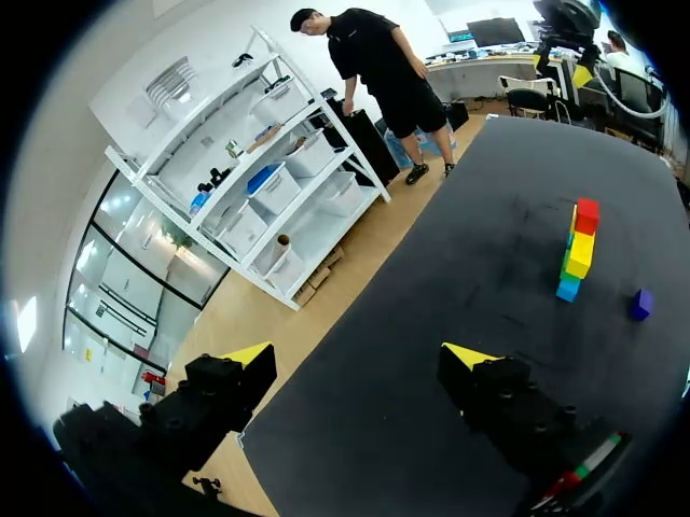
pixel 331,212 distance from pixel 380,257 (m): 0.56
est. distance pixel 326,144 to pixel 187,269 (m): 2.42
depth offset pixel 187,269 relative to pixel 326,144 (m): 1.04
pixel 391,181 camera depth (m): 1.90
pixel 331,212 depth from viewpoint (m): 1.72
